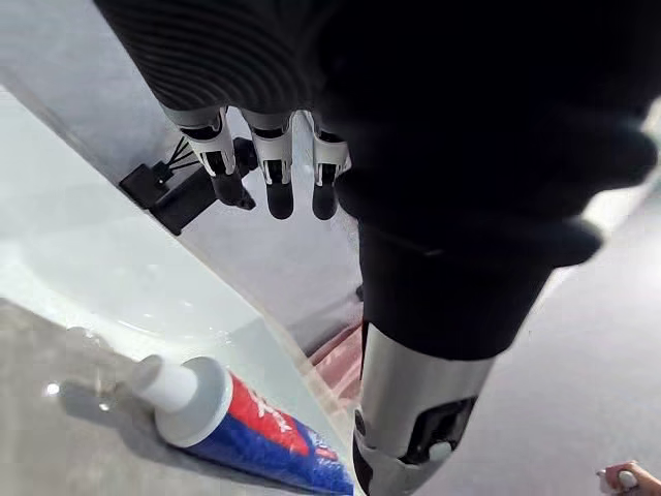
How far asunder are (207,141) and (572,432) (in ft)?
4.757

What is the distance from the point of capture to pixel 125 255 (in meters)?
0.361

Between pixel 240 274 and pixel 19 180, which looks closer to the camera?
pixel 19 180

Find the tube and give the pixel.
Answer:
(244, 421)

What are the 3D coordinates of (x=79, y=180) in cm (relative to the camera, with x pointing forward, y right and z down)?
(31.7, -26.5, -7.9)

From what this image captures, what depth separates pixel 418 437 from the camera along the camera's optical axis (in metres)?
0.084

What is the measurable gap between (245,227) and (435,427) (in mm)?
533

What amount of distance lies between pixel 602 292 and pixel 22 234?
1645 mm

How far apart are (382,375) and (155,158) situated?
48.6cm

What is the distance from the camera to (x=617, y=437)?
1.007 metres

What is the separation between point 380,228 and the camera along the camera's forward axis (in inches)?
2.22

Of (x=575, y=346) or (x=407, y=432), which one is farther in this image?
(x=575, y=346)

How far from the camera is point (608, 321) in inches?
46.05

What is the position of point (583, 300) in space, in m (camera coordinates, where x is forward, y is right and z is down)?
(1.257, 0.986, 0.170)

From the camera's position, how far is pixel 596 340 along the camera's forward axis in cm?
116.7

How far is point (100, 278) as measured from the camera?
13.63 inches

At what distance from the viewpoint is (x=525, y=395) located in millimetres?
1225

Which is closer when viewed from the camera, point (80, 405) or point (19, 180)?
point (80, 405)
